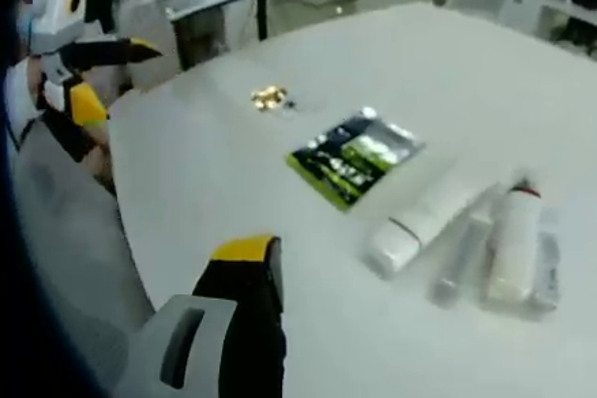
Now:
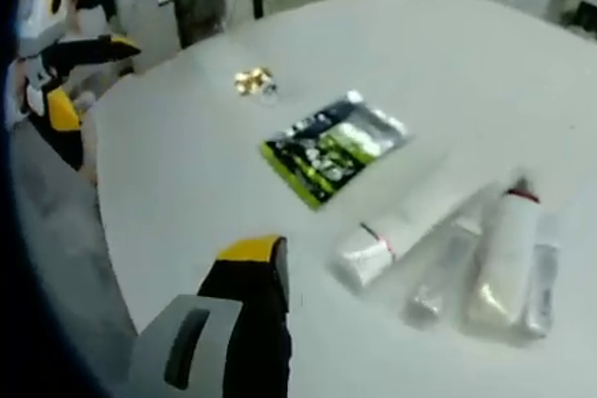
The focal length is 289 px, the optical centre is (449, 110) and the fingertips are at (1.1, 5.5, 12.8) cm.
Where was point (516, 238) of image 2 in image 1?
[523, 228]
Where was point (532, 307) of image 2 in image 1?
[540, 283]
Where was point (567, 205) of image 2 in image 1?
[567, 201]
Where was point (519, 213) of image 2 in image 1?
[524, 206]
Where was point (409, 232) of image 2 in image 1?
[432, 224]
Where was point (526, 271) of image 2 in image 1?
[533, 254]
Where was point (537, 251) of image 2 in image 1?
[542, 237]
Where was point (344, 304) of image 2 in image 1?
[374, 288]
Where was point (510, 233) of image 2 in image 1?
[517, 224]
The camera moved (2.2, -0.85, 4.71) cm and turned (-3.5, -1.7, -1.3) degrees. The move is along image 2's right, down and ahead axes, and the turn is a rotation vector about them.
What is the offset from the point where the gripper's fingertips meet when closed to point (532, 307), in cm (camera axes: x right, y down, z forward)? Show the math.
Same point in image 1: (540, 283)
Lens distortion: too large to triangulate
Depth ≈ 17.9 cm
Right of the camera ≈ 6.4 cm
Down from the camera ≈ 15.2 cm
From the fingertips = (right, down, depth) - fingertips = (6.4, 15.2, 17.9) - (1.1, 5.5, 12.8) = (5.3, 9.7, 5.1) cm
Is that point where the fingertips would close? no
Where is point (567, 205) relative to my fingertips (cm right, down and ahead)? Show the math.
Same point in image 1: (567, 201)
Lens distortion: significant, but it mostly cancels in the depth
Corrected for the turn = (567, 201) rotated by (3.5, 1.7, 1.3) degrees = (573, 186)
Parallax in y = 186 - 205 = -19 px
Pixels from centre = 186 - 110 = 76 px
Depth = (focal length · move down - pixels from centre · move ahead) / parallax = (289 · (-0.85) - 76 · 4.71) / (-19) = (-245.65 - 357.96) / (-19) = -603.61 / (-19) = 31.8 cm
Right of the camera ≈ 14.4 cm
Down from the camera ≈ 11.5 cm
From the fingertips = (right, down, depth) - fingertips = (14.4, 11.5, 31.8) - (1.1, 5.5, 12.8) = (13.3, 6.0, 19.0) cm
Is that point where the fingertips would close? no
